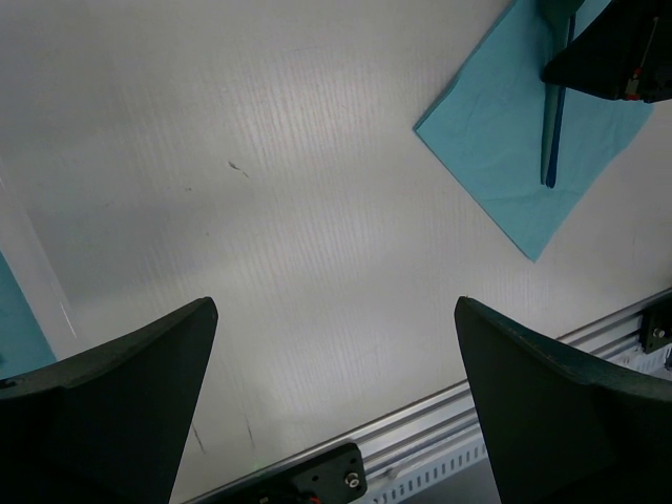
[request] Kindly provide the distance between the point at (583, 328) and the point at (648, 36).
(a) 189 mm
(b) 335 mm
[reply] b
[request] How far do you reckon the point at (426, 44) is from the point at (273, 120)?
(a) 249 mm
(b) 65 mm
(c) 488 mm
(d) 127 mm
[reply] d
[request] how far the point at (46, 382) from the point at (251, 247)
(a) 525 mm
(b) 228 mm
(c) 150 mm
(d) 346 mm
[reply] b
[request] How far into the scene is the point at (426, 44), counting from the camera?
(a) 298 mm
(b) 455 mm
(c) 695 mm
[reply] a
